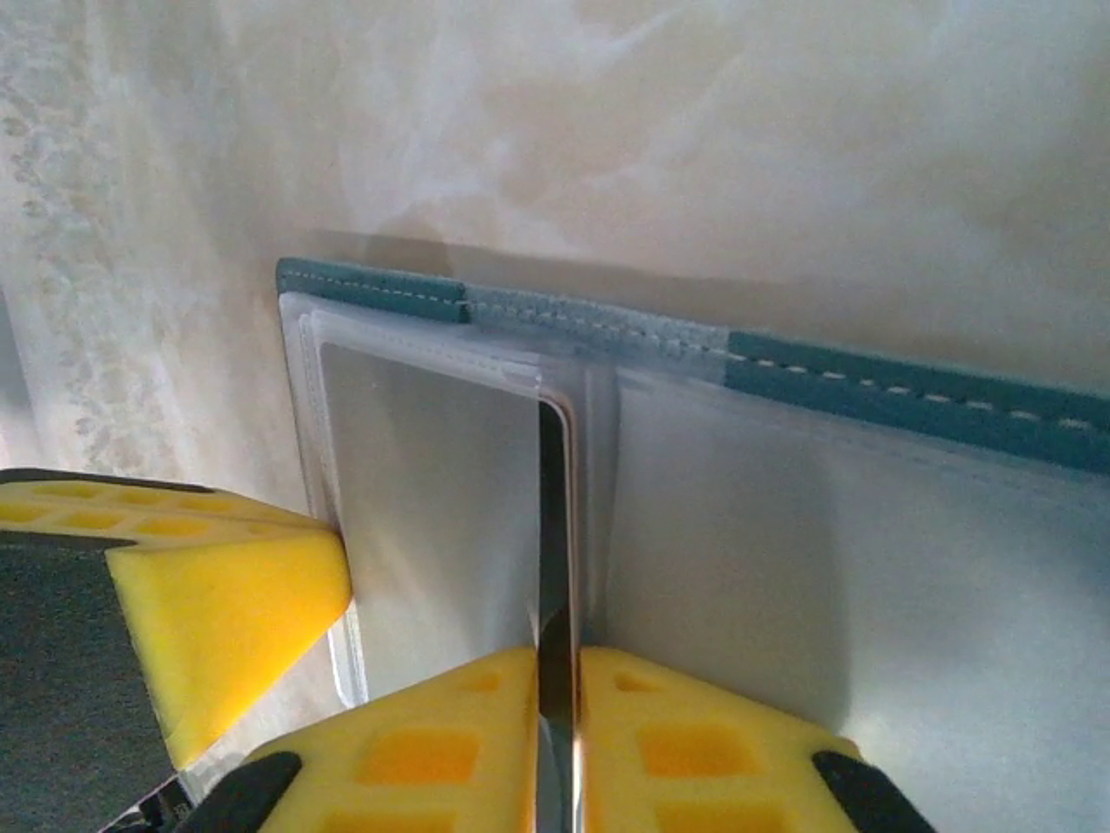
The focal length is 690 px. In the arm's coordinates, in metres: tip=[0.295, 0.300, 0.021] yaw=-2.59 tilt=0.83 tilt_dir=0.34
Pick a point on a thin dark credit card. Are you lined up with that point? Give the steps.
Thin dark credit card: pixel (554, 521)
Spot straight below the gripper: (604, 654)
Offset right in the picture ~ -0.002 m
Offset up in the picture ~ 0.024 m
Picture right, in the arm's axes = (cos(yaw), sin(yaw)) = (cos(-2.59), sin(-2.59)) = (-0.852, -0.524)
Picture up, in the arm's axes = (-sin(yaw), cos(yaw)) = (0.524, -0.852)
Move = offset right * picture right + offset up * picture up = -0.002 * (-0.852, -0.524) + 0.024 * (0.524, -0.852) = (0.014, -0.019) m
Target = tip + move = (0.295, 0.300) + (0.014, -0.019) = (0.309, 0.281) m
Length of the move = sqrt(0.014**2 + (-0.019)**2) = 0.024 m
Lined up (within 0.02 m)? 0.024 >= 0.02, so no
